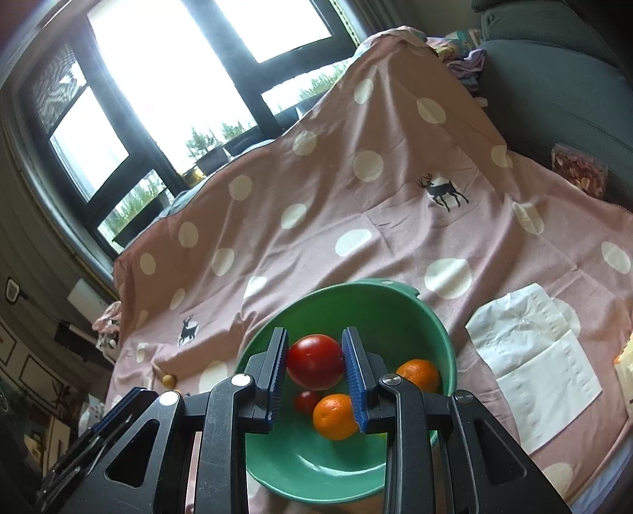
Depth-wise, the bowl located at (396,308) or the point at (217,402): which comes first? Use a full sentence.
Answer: Depth-wise, of the bowl located at (396,308) and the point at (217,402), the nearer is the point at (217,402).
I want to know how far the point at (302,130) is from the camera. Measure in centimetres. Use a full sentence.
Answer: The depth at the point at (302,130) is 54.1 cm.
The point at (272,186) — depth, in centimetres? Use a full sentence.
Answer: From where the picture was taken, the point at (272,186) is about 56.7 cm away.
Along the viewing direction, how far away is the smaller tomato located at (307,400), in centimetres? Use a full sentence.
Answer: Relative to the camera, the smaller tomato located at (307,400) sits at a depth of 23.0 cm.
